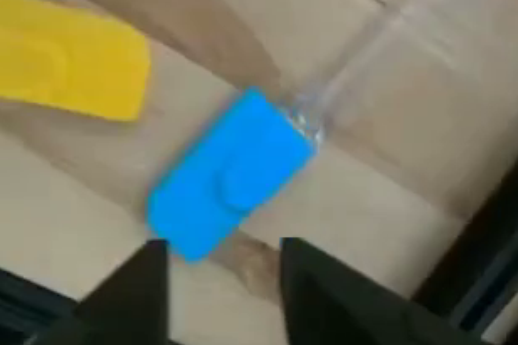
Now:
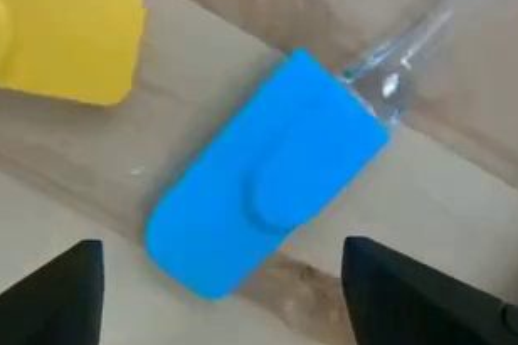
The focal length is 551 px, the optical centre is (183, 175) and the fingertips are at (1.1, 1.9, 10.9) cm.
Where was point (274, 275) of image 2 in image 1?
[237, 248]
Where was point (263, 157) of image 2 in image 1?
[229, 162]
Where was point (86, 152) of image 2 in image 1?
[107, 153]
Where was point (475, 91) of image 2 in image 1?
[375, 122]
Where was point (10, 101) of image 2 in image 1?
[61, 118]
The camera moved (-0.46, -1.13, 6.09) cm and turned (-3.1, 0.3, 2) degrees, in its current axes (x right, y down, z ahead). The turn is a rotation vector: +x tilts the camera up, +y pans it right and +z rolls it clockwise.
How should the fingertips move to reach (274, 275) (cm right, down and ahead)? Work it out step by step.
Match in image 1: (237, 248)
Lens distortion: small
With the camera's turn undone = (237, 248) rotated by (3.1, -0.3, -2) degrees = (236, 216)
Disparity in y = 216 - 275 = -59 px
Pixels from centre = 216 - 175 = 41 px
Depth = (focal length · move down - pixels from centre · move ahead) / disparity = (551 · (-1.13) - 41 · 6.09) / (-59) = (-622.63 - 249.69) / (-59) = -872.32 / (-59) = 14.8 cm
Right of the camera = (x - centre x) · depth / focal length = (274 - 183) · 14.8 / 551 = 2.4 cm
Down from the camera = (y - centre y) · depth / focal length = (275 - 175) · 14.8 / 551 = 2.7 cm
From the fingertips = (right, down, depth) - fingertips = (2.4, 2.7, 14.8) - (1.1, 1.9, 10.9) = (1.3, 0.8, 3.9) cm
Between the fingers? no
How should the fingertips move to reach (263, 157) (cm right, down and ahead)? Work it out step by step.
Match in image 1: (229, 162)
Lens distortion: small
With the camera's turn undone = (229, 162) rotated by (3.1, -0.3, -2) degrees = (225, 131)
Disparity in x = 225 - 263 = -38 px
Pixels from centre = 225 - 183 = 42 px
Depth = (focal length · move right - pixels from centre · move ahead) / disparity = (551 · (-0.46) - 42 · 6.09) / (-38) = (-253.46 - 255.78) / (-38) = -509.24 / (-38) = 13.4 cm
Right of the camera = (x - centre x) · depth / focal length = (263 - 183) · 13.4 / 551 = 1.9 cm
Down from the camera = (y - centre y) · depth / focal length = (157 - 175) · 13.4 / 551 = -0.4 cm
From the fingertips = (right, down, depth) - fingertips = (1.9, -0.4, 13.4) - (1.1, 1.9, 10.9) = (0.8, -2.3, 2.5) cm
Between the fingers? no
